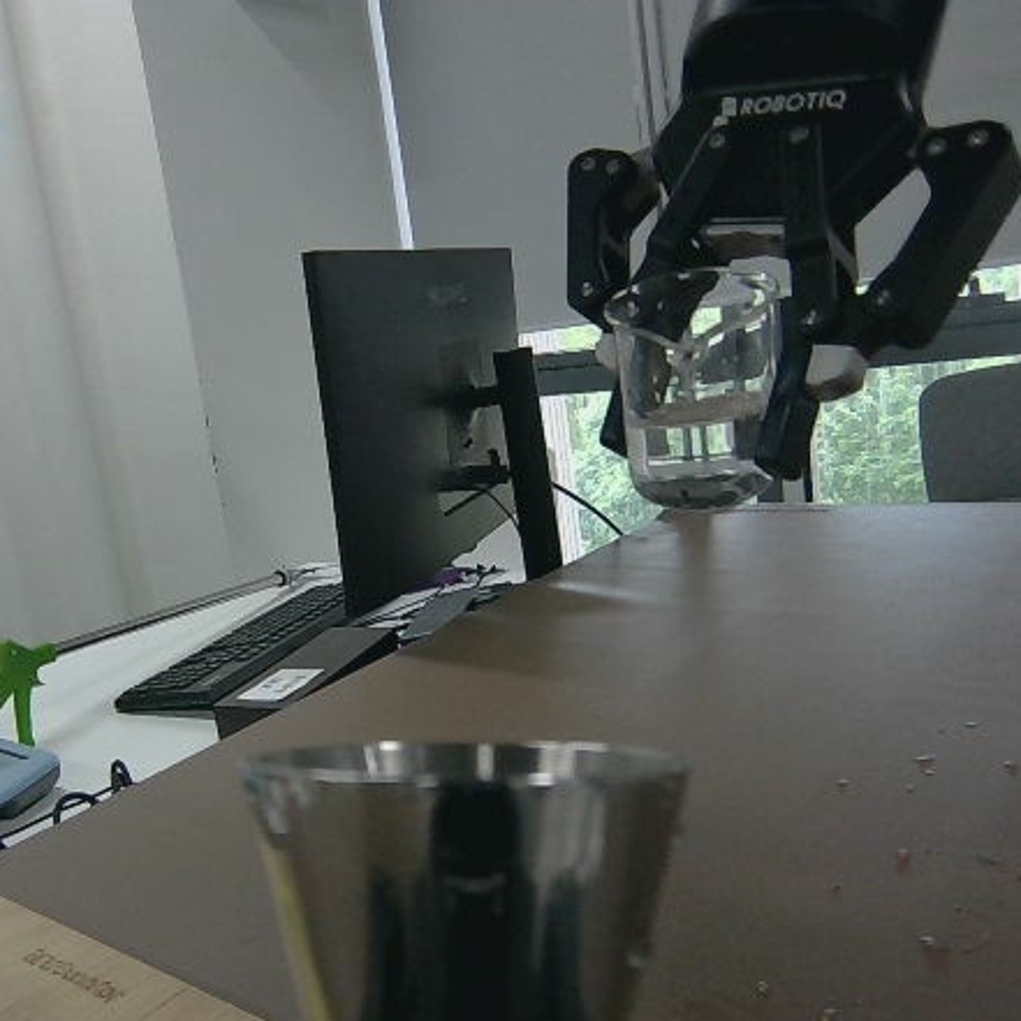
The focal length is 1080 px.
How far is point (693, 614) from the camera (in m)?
0.923
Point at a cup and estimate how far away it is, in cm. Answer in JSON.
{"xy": [466, 885], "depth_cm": 14.4}
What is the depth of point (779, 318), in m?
0.288
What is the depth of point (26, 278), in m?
2.450
